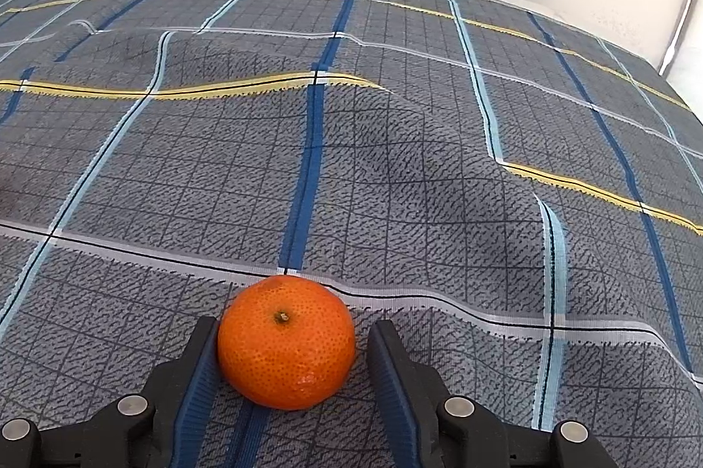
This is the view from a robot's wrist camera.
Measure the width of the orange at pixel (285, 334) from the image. about 3.7 centimetres
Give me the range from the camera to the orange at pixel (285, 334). about 10.0 centimetres
